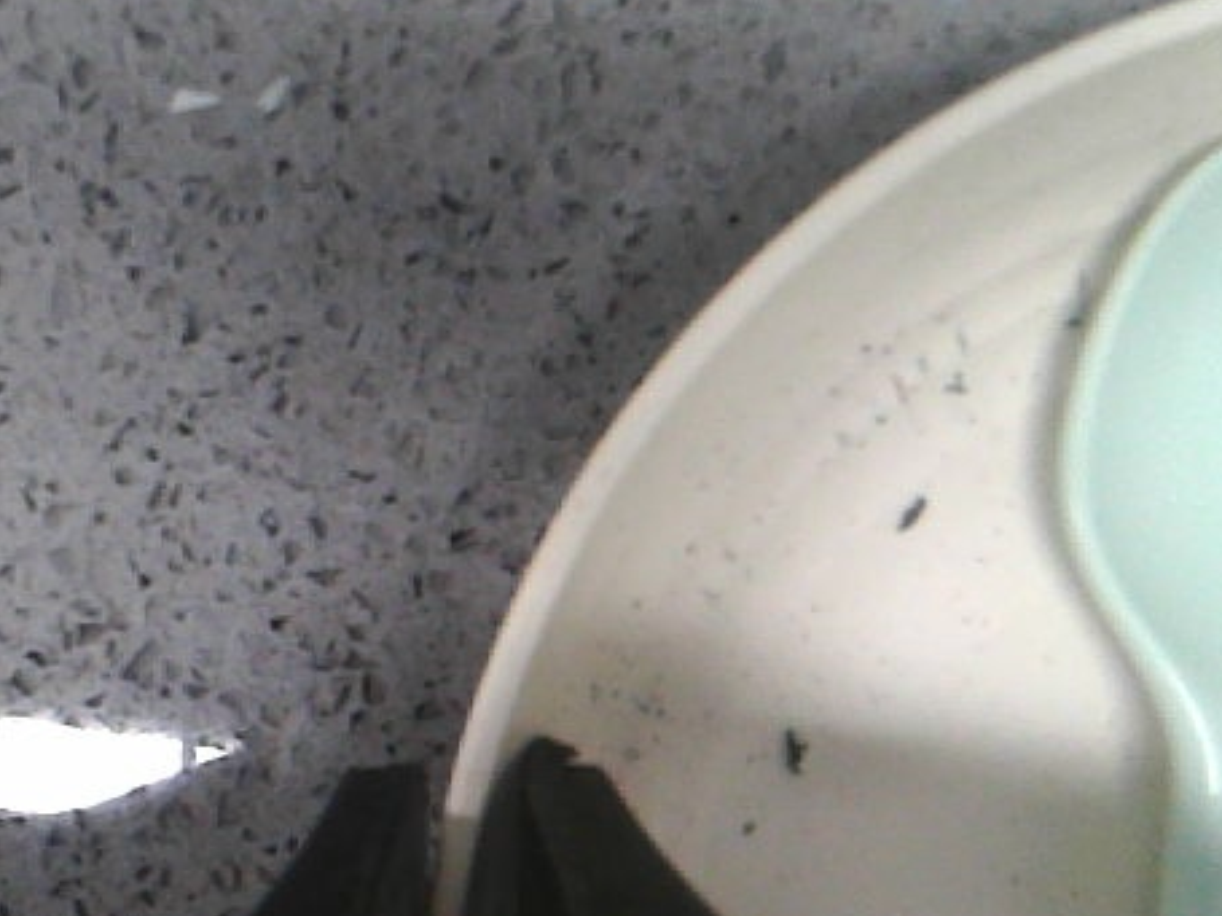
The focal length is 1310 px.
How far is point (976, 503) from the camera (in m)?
0.137
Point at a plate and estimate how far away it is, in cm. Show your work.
Position in the image: (804, 613)
Opposite edges: (543, 545), (1122, 664)
Span in pixels = √((1122 - 543)² + (664 - 545)²) = 591 px
Actual span ≈ 6.2 cm
Distance = focal length · actual span / span in pixels = 1310 · 6.2 / 591 = 13.7 cm
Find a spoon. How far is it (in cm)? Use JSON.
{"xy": [1193, 458], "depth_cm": 13.6}
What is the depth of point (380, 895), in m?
0.096
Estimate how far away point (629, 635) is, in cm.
13.5
